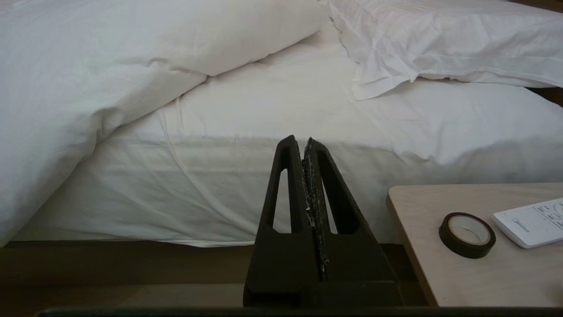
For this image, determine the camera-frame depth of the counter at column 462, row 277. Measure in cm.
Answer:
30.7 cm.
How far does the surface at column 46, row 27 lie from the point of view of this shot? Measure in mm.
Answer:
495 mm.
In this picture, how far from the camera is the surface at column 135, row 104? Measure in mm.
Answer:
429 mm.
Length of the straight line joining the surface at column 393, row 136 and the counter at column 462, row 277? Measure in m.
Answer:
0.206 m.
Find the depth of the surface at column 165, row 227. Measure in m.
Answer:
0.523 m.
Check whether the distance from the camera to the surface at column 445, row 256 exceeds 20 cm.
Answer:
Yes.
